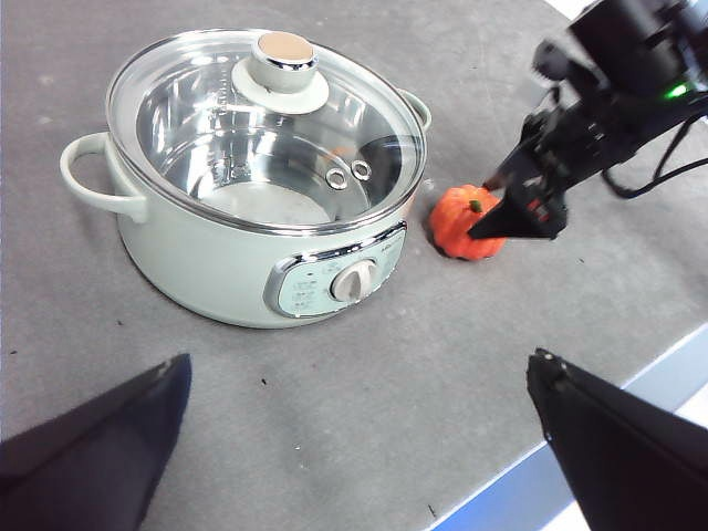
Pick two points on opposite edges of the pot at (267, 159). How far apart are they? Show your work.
Physical span ≈ 24.1 cm
Edges: (108, 95), (398, 254)
Span in pixels = √((398 - 108)² + (254 - 95)²) = 331 px
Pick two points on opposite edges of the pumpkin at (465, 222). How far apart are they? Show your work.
Physical span ≈ 7.6 cm
Edges: (459, 187), (472, 259)
Span in pixels = √((472 - 459)² + (259 - 187)²) = 73 px
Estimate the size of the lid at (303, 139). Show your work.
Physical span ≈ 23.9 cm
Edges: (109, 93), (422, 168)
Span in pixels = √((422 - 109)² + (168 - 93)²) = 322 px
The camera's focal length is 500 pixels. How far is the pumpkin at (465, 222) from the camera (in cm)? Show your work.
Depth = focal length · physical span / span in pixels = 500 · 7.6 / 73 = 52.1 cm
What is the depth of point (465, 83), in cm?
77.3
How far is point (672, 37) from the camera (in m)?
0.334
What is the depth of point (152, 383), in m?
0.110
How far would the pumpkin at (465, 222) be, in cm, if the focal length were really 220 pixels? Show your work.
Depth = focal length · physical span / span in pixels = 220 · 7.6 / 73 = 22.9 cm
